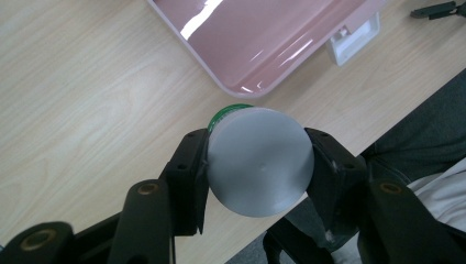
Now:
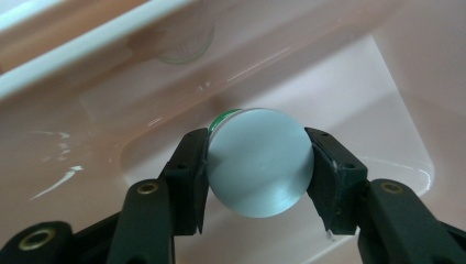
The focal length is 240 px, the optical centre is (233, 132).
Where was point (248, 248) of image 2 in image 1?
[239, 44]
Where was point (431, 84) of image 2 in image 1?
out of view
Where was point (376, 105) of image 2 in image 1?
out of view
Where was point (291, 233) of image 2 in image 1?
[264, 31]
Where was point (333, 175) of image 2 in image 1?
on the gripper
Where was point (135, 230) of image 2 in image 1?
on the gripper
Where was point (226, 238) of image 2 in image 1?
[224, 39]
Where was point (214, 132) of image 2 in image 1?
moved
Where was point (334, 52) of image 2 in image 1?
out of view
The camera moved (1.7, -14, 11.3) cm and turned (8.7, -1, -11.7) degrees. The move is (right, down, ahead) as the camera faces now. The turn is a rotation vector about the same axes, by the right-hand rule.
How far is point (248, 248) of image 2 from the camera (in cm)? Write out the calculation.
In image 1: (239, 44)
Lens distortion: small
Corrected for the turn = (239, 44) rotated by (-8.7, 1, 11.7) degrees = (256, 86)
Disparity in y = 86 - 248 = -162 px
Pixels from centre = 86 - 132 = -46 px
Depth = (focal length × move down - pixels from centre × move ahead) / disparity = (240 × (-14) - (-46) × 11.3) / (-162) = (-3360 - (-519.8)) / (-162) = -2840.2 / (-162) = 17.5 cm
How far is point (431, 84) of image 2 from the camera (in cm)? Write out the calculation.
In image 1: out of view, so can't triangulate
Depth by eye ≈ 15.7 cm
